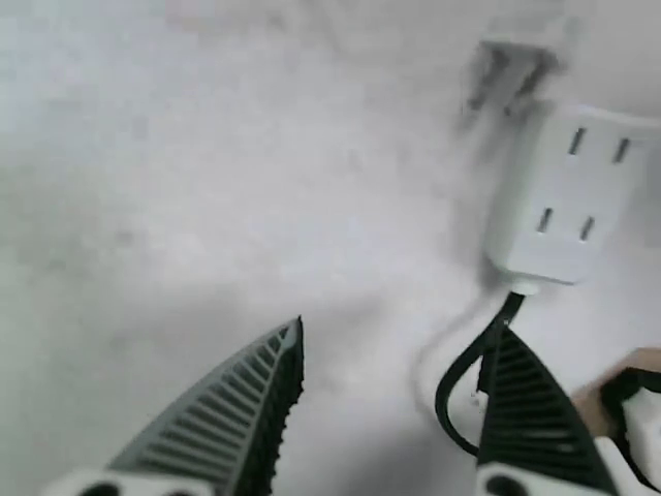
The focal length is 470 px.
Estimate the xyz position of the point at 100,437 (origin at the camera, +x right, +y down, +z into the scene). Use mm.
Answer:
(-86, 76, 185)

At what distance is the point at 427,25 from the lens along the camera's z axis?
0.392 ft

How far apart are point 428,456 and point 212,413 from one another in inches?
4.43

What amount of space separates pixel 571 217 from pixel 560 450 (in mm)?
66

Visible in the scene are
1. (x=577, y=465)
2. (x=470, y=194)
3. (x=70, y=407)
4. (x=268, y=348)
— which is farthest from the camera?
(x=70, y=407)

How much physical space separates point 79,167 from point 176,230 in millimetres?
33

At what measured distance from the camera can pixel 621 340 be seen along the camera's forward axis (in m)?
0.15

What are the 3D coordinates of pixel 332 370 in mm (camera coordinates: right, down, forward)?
(4, 44, 163)

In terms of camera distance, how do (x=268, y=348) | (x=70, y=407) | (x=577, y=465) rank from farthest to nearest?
1. (x=70, y=407)
2. (x=268, y=348)
3. (x=577, y=465)

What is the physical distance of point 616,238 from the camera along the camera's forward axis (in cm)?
14.0

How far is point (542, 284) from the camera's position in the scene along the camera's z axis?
0.480 feet

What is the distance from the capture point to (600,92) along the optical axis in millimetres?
124

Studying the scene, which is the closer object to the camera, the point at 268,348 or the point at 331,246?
the point at 268,348

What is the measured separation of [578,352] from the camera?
0.515 feet

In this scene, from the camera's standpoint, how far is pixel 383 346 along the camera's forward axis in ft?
0.52

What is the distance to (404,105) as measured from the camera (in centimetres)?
12.7

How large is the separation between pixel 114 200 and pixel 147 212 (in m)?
0.01

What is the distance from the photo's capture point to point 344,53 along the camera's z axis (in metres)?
0.12

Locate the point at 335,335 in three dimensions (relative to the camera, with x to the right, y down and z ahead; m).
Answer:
(0.005, 0.031, 0.158)

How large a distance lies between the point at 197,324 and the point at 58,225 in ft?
0.18

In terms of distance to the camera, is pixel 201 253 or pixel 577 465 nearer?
pixel 577 465

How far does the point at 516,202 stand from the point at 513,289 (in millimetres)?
31

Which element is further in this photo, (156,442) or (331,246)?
(331,246)
